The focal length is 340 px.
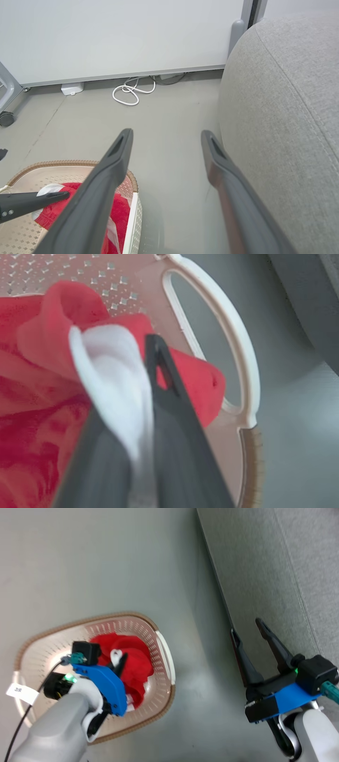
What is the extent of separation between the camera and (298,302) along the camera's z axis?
1.203 ft

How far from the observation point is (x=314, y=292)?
13.23 inches

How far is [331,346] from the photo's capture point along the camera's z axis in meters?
0.361

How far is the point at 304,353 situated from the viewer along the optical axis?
1.530ft

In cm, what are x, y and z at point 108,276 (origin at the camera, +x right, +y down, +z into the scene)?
(-4.1, -7.0, 22.0)

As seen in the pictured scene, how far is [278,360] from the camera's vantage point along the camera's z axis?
447mm

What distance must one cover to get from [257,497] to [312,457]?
12.06 inches

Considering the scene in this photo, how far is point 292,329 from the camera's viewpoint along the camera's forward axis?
0.458 metres

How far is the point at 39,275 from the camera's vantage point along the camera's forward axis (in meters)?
0.230

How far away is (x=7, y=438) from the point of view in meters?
0.225

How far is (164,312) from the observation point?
212 mm

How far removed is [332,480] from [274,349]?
199 mm

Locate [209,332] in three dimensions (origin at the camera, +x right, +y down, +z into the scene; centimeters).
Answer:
(4.7, -5.7, 39.5)

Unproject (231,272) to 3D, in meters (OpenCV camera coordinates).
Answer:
(0.078, -0.134, 0.413)
